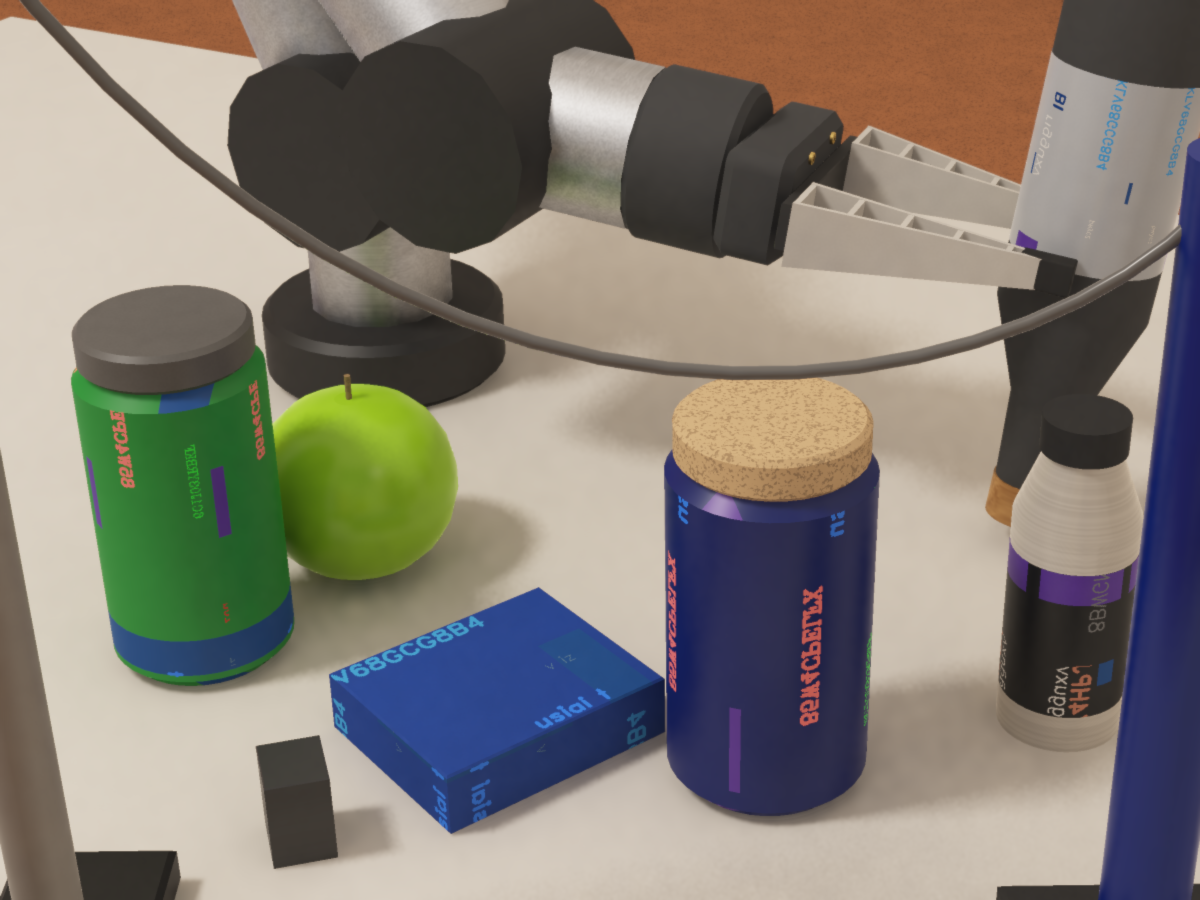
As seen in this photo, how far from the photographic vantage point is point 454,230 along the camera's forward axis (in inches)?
33.54

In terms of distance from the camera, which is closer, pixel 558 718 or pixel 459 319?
pixel 459 319

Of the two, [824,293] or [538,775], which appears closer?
[538,775]

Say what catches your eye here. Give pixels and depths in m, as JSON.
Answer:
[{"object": "block", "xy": [297, 801], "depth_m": 0.685}, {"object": "bottle", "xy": [1096, 202], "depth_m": 0.774}]

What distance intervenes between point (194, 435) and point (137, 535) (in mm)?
47

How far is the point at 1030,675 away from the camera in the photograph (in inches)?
28.86

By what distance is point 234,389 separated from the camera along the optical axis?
0.740 metres

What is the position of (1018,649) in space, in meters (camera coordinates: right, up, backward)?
(0.147, -0.070, -0.734)

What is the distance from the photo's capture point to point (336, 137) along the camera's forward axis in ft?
3.020

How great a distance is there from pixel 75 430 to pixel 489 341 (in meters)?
0.198

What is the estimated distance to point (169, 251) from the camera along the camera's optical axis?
1159 mm

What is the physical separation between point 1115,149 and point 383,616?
0.333 meters

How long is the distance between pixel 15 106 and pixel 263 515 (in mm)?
709

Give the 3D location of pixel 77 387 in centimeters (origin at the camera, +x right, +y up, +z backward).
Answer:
(-18.7, 2.2, -74.4)

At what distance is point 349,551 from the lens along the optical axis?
81.8cm

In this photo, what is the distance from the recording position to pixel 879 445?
3.097 feet

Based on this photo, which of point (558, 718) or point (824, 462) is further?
point (558, 718)

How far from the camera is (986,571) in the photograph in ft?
2.784
